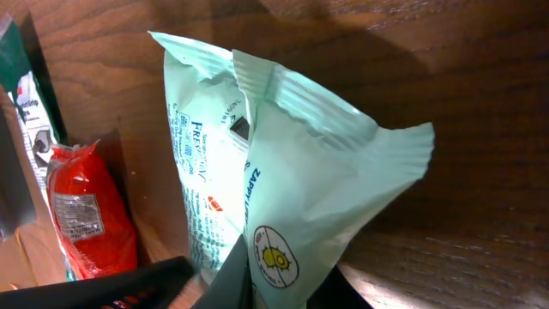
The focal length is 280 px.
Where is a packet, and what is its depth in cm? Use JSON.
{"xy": [332, 166], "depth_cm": 6.6}
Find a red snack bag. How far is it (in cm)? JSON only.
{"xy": [96, 232], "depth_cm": 18.4}
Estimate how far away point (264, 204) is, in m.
0.068
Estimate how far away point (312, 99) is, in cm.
7.2
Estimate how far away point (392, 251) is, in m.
0.080
